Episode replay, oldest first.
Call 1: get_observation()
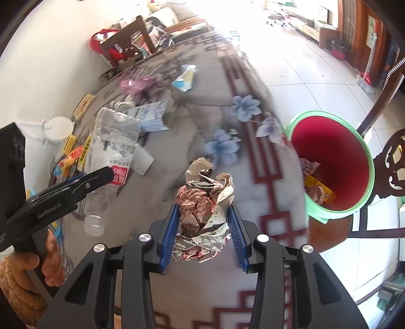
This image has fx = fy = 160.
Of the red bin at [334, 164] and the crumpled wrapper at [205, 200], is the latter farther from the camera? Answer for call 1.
no
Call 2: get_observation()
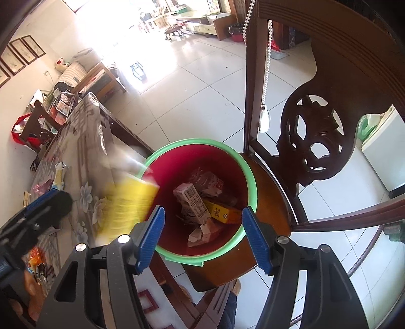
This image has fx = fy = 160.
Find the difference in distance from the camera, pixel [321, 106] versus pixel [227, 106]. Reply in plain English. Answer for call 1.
That's about 676 mm.
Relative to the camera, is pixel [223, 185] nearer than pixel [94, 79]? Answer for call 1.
yes
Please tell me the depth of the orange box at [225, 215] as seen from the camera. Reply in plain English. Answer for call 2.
About 375 mm.
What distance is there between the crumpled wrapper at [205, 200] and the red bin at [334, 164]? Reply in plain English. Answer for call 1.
The distance is about 459 mm.
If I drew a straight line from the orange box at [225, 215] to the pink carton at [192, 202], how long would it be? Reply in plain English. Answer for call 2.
Looks like 88 mm.
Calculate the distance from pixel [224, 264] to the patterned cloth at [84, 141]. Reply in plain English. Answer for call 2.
557 mm
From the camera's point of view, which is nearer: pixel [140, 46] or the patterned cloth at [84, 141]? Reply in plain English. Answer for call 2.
Looks like the patterned cloth at [84, 141].
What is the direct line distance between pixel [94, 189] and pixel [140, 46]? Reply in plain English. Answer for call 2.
That's roughly 3878 mm.
